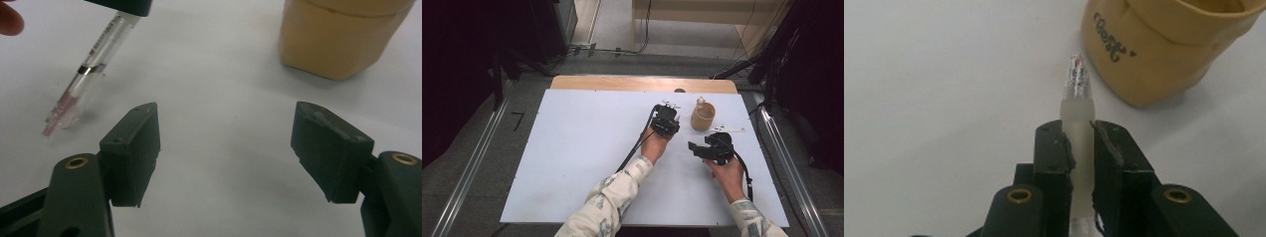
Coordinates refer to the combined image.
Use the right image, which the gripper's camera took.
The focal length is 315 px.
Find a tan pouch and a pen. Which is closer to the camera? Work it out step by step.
Tan pouch: pixel (1174, 35), depth ≈ 14.5 cm
Pen: pixel (1077, 114), depth ≈ 10.3 cm
Depths: 10.3 < 14.5
Closer: pen
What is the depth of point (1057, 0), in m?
0.24
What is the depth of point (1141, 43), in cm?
16.0
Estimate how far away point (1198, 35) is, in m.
0.14
